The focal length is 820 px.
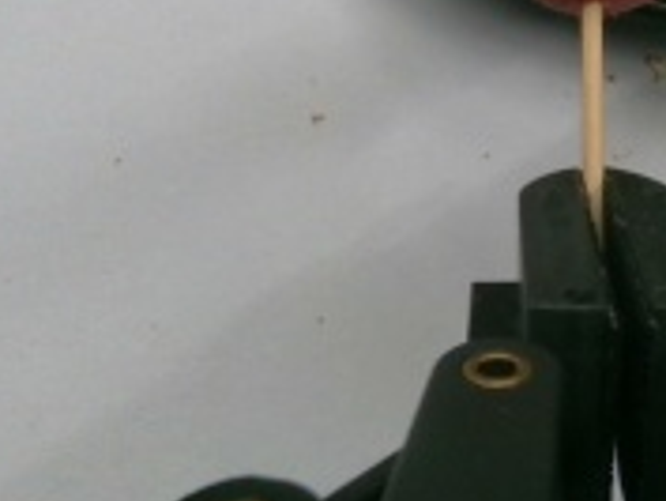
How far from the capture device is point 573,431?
7.8 centimetres

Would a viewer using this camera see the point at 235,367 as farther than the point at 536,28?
No

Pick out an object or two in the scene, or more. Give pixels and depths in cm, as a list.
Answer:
- skewer (588, 96): 10.0 cm

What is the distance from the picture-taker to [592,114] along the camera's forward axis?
0.10 metres

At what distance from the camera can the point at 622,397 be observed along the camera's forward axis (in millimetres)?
81

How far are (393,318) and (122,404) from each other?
1.75 inches

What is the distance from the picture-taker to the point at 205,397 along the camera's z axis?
13.9cm

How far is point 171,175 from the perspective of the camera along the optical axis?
161 mm

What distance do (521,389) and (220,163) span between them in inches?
4.08

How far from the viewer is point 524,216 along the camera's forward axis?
0.09 meters

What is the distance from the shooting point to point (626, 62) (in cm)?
16.4

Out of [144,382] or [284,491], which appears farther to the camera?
[144,382]

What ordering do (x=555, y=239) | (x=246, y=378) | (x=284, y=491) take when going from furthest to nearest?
(x=246, y=378) > (x=555, y=239) > (x=284, y=491)

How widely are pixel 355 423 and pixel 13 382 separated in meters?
0.06

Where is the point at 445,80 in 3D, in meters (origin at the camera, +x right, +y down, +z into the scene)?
(0.023, -0.035, 0.165)

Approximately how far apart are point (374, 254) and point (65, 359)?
0.172ft

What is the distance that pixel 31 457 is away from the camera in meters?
0.14

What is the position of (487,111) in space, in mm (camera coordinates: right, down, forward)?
(31, -28, 161)
